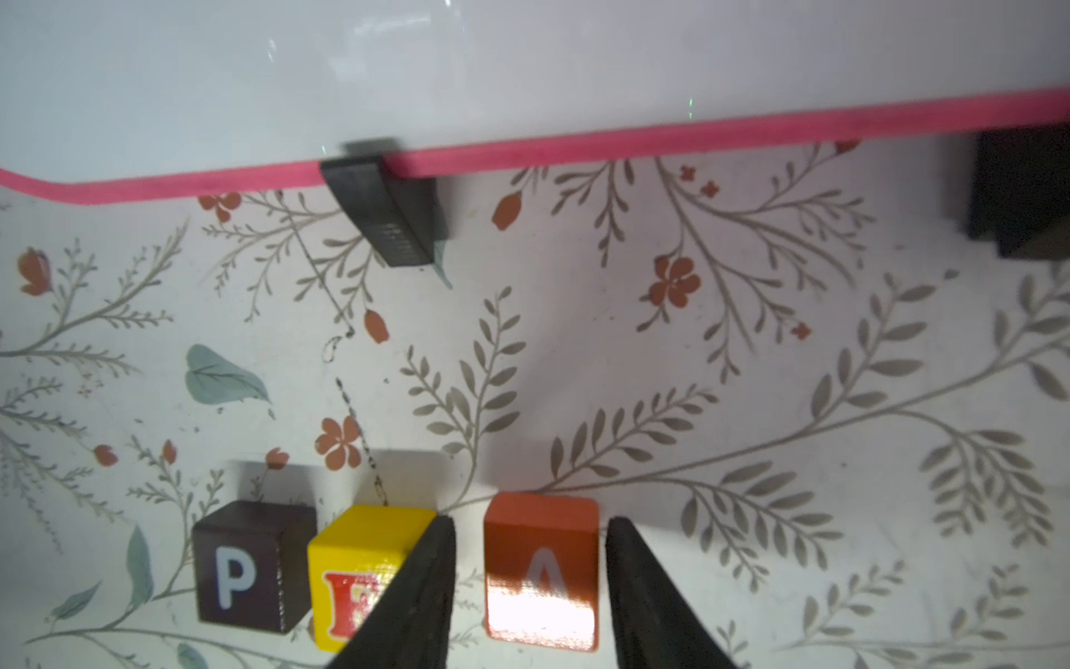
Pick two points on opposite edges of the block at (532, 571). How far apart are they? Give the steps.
Actual size ≈ 2.8 cm
Endpoints: (484, 571), (597, 572)
Size in the image = √((597 − 484)² + (572 − 571)²) = 113 px
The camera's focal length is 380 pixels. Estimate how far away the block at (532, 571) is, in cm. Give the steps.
Depth = focal length × actual size / size in the image = 380 × 2.8 / 113 = 9.4 cm
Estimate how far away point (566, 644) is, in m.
0.09
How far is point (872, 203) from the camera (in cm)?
9.0
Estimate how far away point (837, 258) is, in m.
0.09
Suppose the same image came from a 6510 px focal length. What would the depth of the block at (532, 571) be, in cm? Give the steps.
Depth = focal length × actual size / size in the image = 6510 × 2.8 / 113 = 161.3 cm
